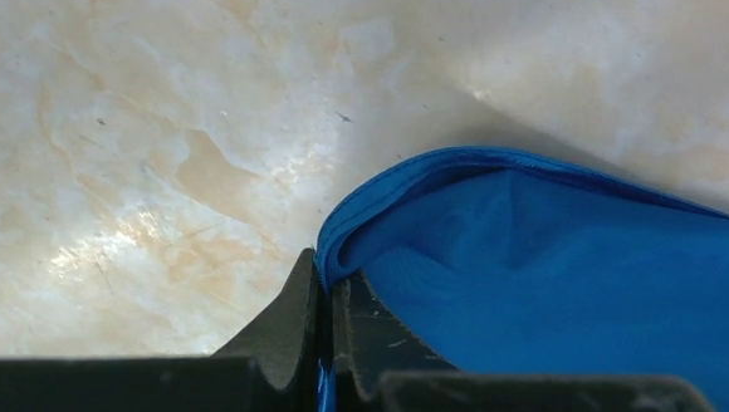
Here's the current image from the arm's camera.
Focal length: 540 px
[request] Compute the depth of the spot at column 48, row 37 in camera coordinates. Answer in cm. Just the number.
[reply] 17.4
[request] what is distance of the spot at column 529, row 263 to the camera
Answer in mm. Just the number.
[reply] 196
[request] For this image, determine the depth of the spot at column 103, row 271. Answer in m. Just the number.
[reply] 0.238
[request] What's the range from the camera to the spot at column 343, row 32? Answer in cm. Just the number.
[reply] 16.6
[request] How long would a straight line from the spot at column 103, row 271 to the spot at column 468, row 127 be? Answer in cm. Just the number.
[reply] 17.2
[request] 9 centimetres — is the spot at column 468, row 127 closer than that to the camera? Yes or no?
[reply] no
